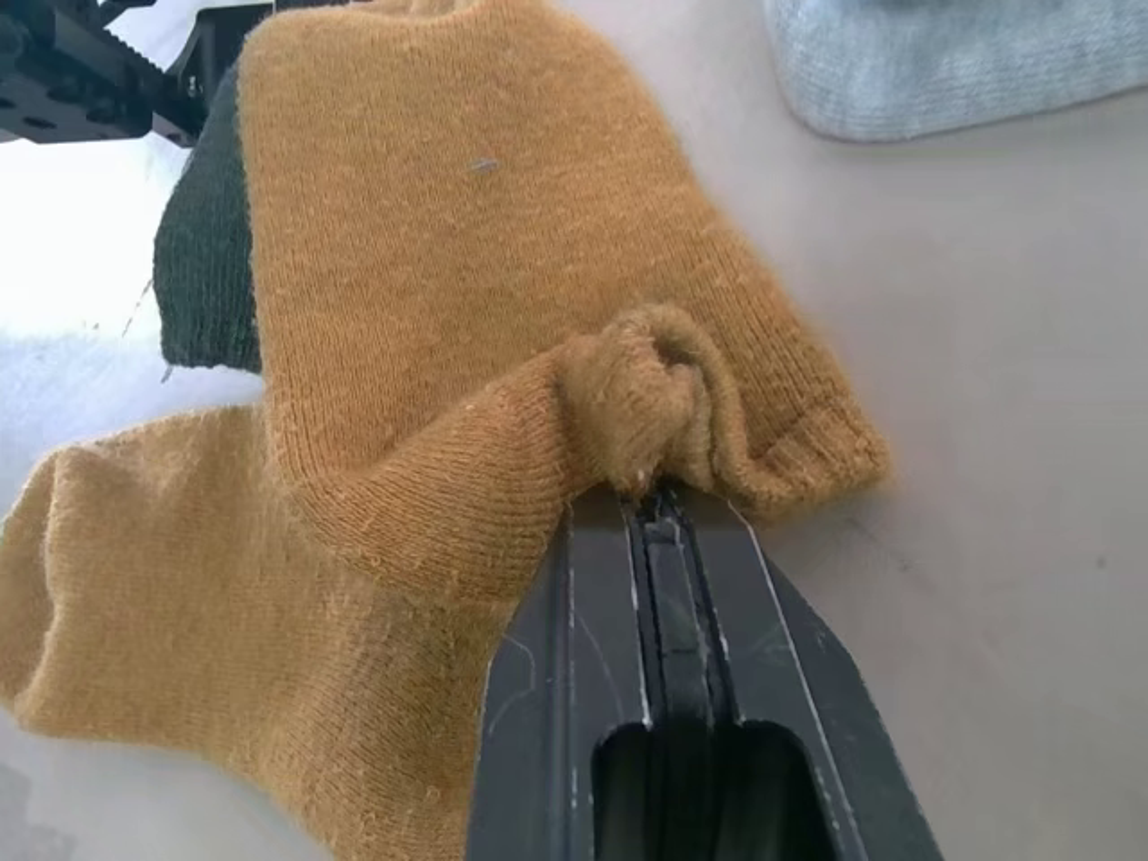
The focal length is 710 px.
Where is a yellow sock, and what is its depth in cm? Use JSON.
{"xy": [451, 323], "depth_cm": 11.1}
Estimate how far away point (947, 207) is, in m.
0.111
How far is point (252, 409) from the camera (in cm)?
14.5
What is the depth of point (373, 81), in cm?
12.3
